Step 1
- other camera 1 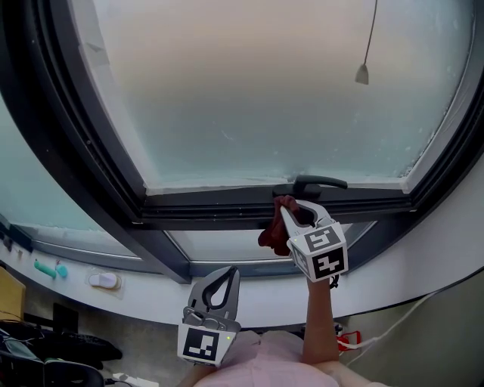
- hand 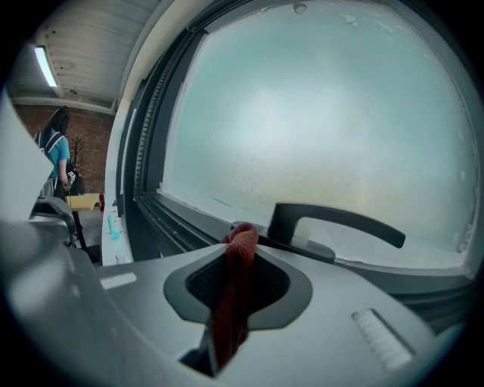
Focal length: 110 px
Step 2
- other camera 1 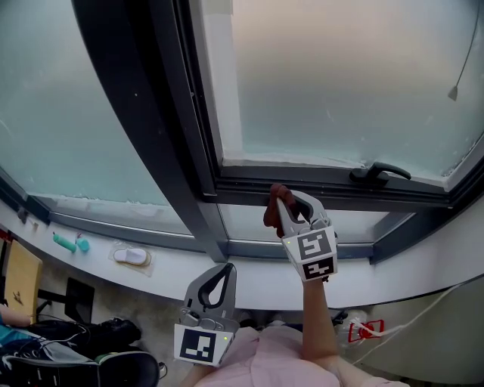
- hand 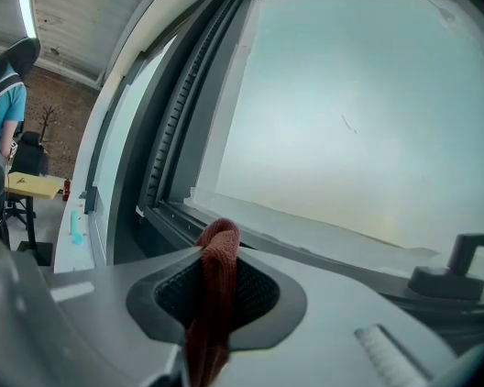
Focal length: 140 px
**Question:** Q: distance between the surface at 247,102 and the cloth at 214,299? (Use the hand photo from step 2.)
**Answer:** Close to 272 millimeters.

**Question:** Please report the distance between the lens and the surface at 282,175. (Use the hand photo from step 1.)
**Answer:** The camera is 140 millimeters from the surface at 282,175.

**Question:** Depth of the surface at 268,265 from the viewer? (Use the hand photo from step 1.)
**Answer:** It's about 74 millimeters away.

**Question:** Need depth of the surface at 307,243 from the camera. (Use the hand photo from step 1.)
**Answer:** Approximately 104 millimeters.

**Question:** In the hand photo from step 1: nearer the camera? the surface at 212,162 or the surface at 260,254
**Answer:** I'd say the surface at 260,254.

